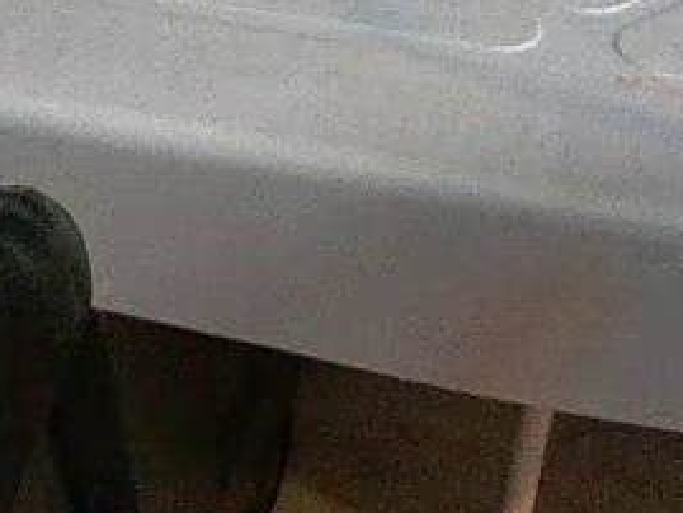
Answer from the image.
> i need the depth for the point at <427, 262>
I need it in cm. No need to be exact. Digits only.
15
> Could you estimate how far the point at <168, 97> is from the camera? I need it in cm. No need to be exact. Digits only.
15
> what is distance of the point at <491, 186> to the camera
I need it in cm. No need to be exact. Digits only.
14
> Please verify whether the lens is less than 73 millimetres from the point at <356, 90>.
No
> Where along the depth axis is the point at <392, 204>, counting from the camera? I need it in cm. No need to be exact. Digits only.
15
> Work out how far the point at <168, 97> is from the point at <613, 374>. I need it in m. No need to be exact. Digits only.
0.08
